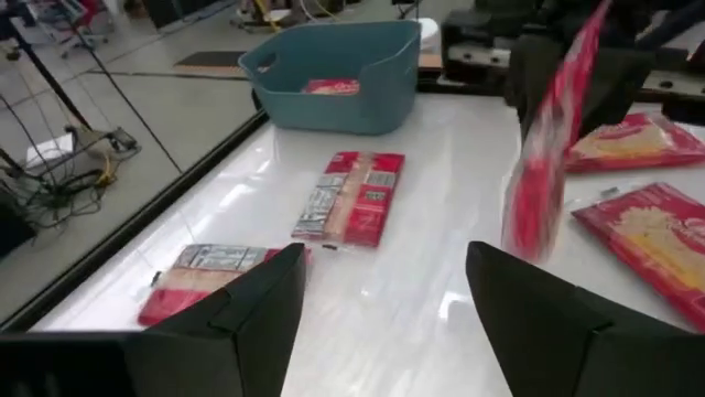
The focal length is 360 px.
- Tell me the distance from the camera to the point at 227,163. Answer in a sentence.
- The depth is 0.56 m.
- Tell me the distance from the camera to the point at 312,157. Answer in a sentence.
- The depth is 0.54 m.
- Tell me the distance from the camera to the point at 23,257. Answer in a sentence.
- The depth is 1.86 m.
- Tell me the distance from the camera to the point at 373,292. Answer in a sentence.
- The depth is 0.34 m.
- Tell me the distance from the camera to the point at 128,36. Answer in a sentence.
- The depth is 4.97 m.
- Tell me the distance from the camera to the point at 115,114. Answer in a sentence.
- The depth is 3.16 m.
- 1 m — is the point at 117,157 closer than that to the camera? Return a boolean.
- False
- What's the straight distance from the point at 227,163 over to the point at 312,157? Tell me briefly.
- Best guess: 0.14 m.
